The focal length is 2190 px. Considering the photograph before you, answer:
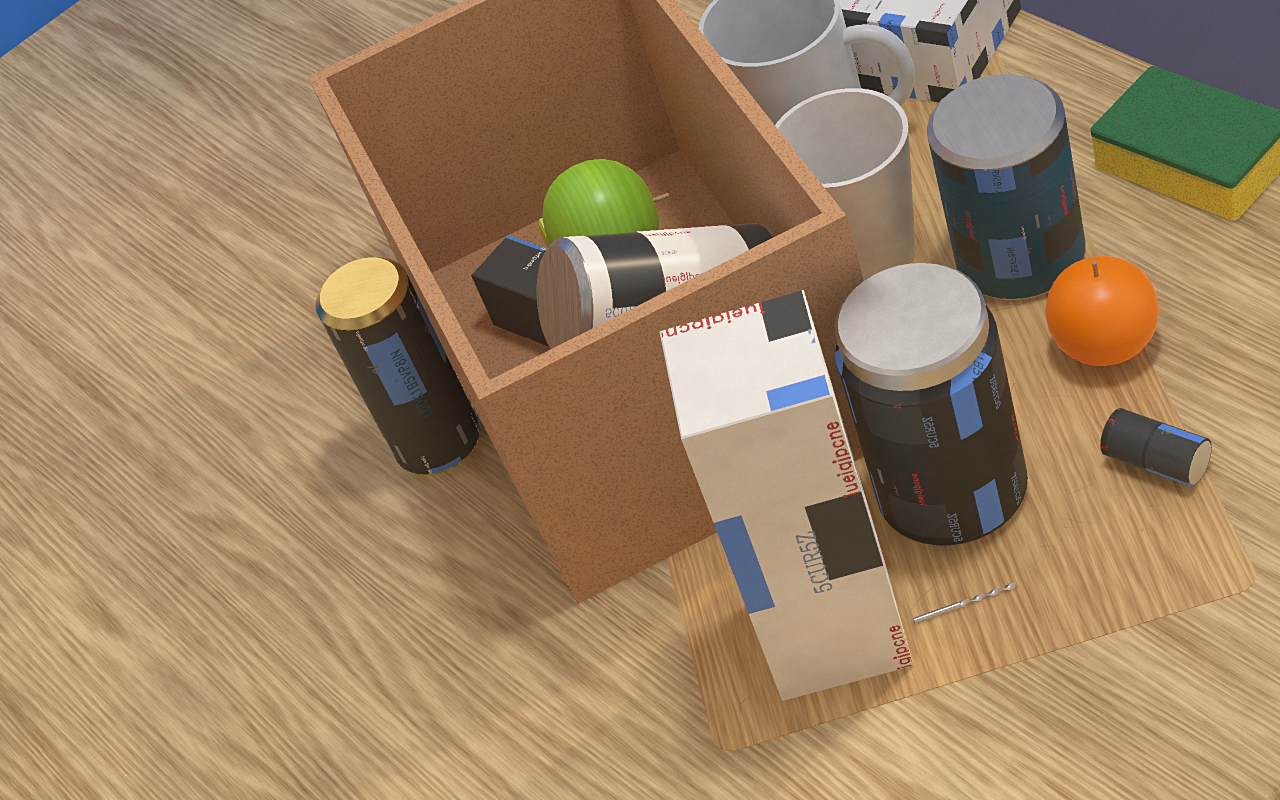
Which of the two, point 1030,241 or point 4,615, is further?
point 4,615

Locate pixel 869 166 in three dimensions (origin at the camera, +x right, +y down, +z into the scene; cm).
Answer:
(13.3, -13.6, 127.2)

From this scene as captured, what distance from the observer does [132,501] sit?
131.4 centimetres

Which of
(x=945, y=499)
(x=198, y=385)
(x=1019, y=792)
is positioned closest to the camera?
(x=1019, y=792)

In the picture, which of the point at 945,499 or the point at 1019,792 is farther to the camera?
the point at 945,499

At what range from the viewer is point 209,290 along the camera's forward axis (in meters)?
1.424

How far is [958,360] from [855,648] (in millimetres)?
152

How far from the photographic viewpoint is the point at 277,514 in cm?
127.6

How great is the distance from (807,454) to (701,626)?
20.4 cm

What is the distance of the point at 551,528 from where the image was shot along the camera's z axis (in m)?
1.128

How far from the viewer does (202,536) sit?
4.200ft

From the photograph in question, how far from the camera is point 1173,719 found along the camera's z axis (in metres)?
1.035

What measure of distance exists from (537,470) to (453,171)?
297 mm

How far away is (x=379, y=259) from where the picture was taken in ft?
3.915

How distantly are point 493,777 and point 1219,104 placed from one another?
558mm

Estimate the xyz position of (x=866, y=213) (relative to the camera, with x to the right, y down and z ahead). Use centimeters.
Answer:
(12.6, -10.3, 121.4)

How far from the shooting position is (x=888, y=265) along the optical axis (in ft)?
4.118
